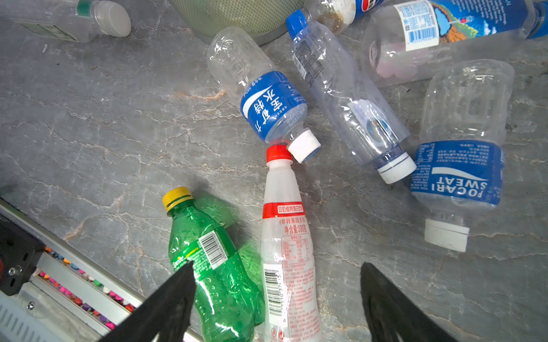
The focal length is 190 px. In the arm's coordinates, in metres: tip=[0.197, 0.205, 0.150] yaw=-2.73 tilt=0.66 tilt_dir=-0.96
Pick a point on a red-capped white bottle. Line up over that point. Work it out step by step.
Red-capped white bottle: pixel (292, 321)
Spot straight below the gripper: (288, 239)
Gap right in the image ~ 0.002 m
Gap up in the image ~ -0.061 m
Image right, in the arm's axes = (cos(yaw), sin(yaw)) = (cos(-2.73), sin(-2.73)) = (-0.916, -0.400)
Image up, in the arm's axes = (-sin(yaw), cos(yaw)) = (0.400, -0.916)
Move = gap right * image right + gap up * image up = 0.002 * (-0.916, -0.400) + (-0.061) * (0.400, -0.916) = (-0.026, 0.055) m
Target = tip + move = (0.197, 0.205) + (-0.026, 0.055) = (0.171, 0.260) m
Distance to move = sqrt((-0.026)**2 + 0.055**2) = 0.061 m
Lined up before moving (within 0.02 m)? 0.061 >= 0.02, so no
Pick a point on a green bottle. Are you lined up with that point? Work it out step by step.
Green bottle: pixel (229, 299)
Spot straight below the gripper: (288, 239)
Gap right in the image ~ -0.056 m
Gap up in the image ~ -0.051 m
Image right, in the arm's axes = (cos(yaw), sin(yaw)) = (cos(-2.73), sin(-2.73)) = (-0.916, -0.400)
Image up, in the arm's axes = (-sin(yaw), cos(yaw)) = (0.400, -0.916)
Move = gap right * image right + gap up * image up = -0.056 * (-0.916, -0.400) + (-0.051) * (0.400, -0.916) = (0.031, 0.069) m
Target = tip + move = (0.197, 0.205) + (0.031, 0.069) = (0.228, 0.274) m
Distance to move = sqrt(0.031**2 + 0.069**2) = 0.076 m
Lined up (within 0.02 m)? 0.076 >= 0.02, so no
